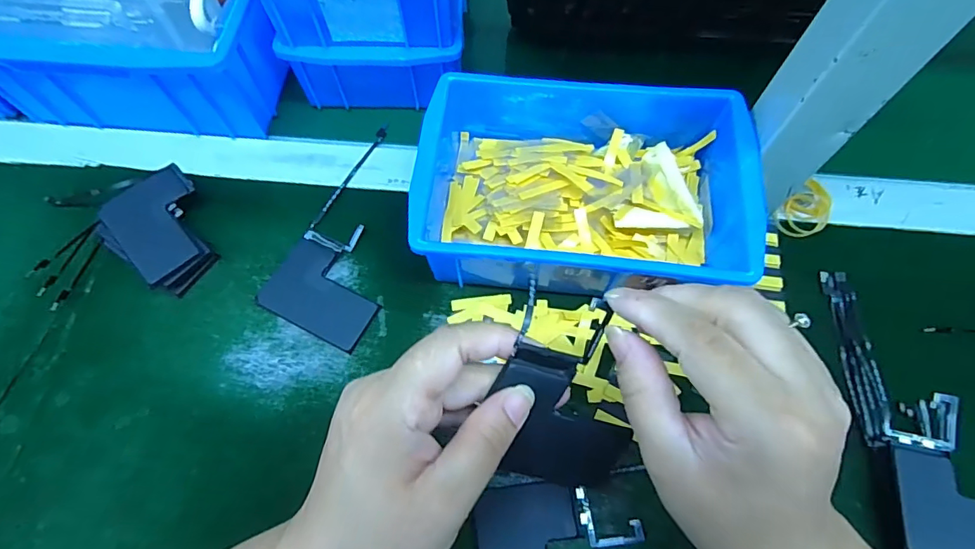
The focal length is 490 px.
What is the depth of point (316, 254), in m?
0.344
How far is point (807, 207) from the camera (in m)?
0.341
